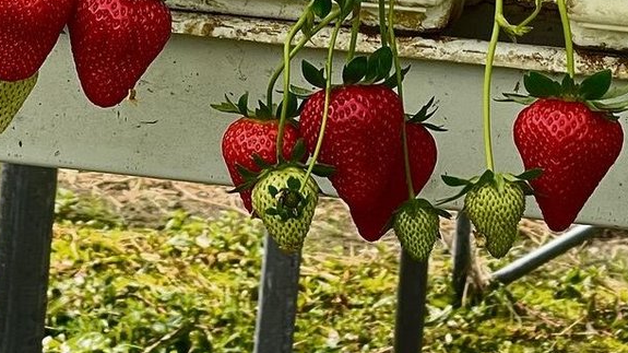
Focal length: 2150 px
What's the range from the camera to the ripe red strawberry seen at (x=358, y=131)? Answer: 70.3 cm from the camera.
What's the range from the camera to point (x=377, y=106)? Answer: 70.8 cm from the camera.
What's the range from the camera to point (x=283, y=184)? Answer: 68.1 cm from the camera.
